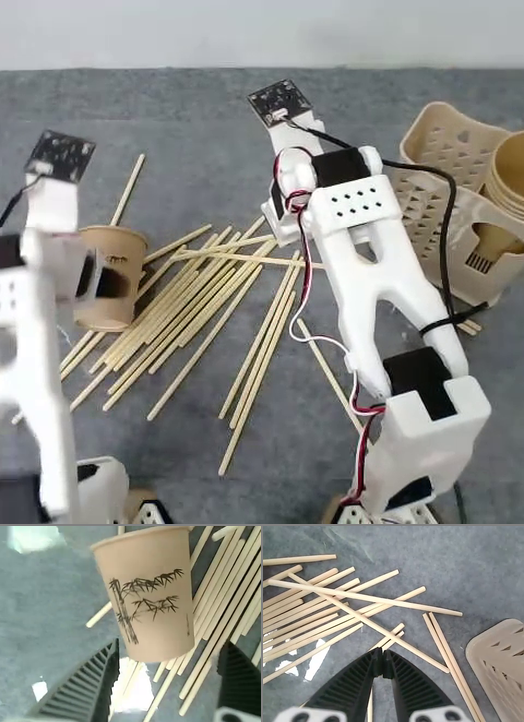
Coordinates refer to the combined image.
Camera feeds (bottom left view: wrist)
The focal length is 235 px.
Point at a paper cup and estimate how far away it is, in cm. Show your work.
Location: (146, 601)
Endpoints: (138, 530), (165, 661)
Size in pixels = sqrt((165 - 138)^2 + (661 - 530)^2) = 134 px
Physical size ≈ 8.0 cm
Distance from the camera = focal length * physical size / size in pixels = 235 * 8.0 / 134 = 14.0 cm
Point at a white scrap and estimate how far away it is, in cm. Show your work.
Location: (32, 531)
Endpoints: (7, 536), (57, 527)
Size in pixels = sqrt((57 - 7)^2 + (536 - 527)^2) = 51 px
Physical size ≈ 4.0 cm
Distance from the camera = focal length * physical size / size in pixels = 235 * 4.0 / 51 = 18.4 cm
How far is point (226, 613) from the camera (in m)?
0.192
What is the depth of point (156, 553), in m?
0.124
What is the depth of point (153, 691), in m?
0.219
